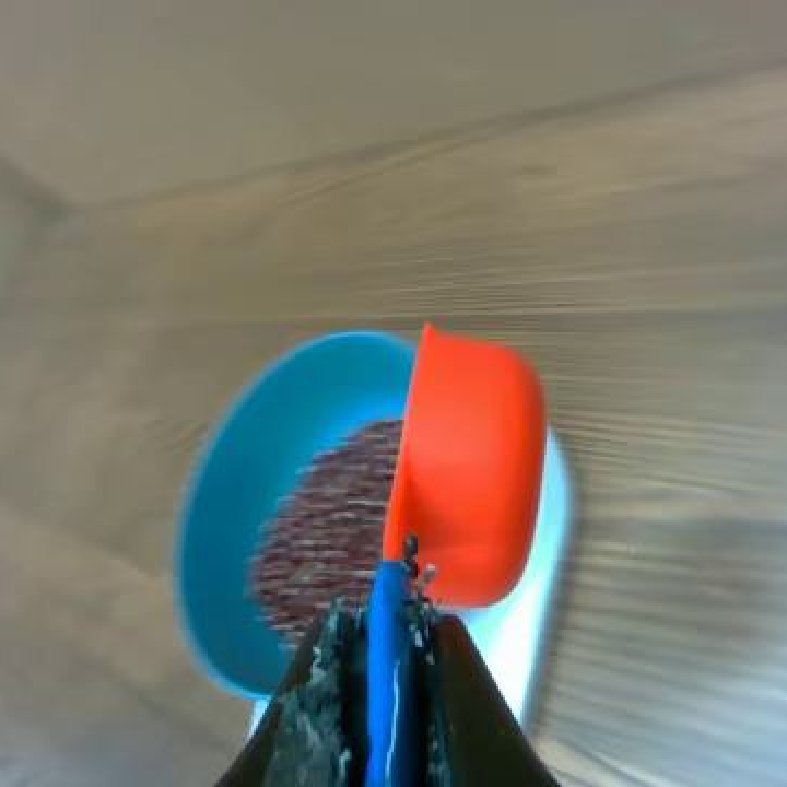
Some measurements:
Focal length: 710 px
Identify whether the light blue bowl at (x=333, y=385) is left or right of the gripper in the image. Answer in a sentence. The lateral correction needed for the light blue bowl is to the left.
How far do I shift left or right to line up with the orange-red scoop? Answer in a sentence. The TCP must translate sideways to align with the orange-red scoop, by 1.0 centimetres to the right.
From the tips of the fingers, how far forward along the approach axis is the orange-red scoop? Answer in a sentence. In the pointing direction, the distance still to close between the jaws and the orange-red scoop is 4.4 centimetres.
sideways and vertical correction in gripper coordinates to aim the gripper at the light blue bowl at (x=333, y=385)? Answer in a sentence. To line the gripper up with the light blue bowl at (x=333, y=385) in its own frame, it should move 4.3 centimetres to the left and 8.3 centimetres down.
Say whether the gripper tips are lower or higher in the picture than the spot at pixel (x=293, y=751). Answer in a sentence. In the picture, the gripper tips appear higher than the spot at pixel (x=293, y=751).
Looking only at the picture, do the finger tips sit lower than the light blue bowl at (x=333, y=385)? Yes.
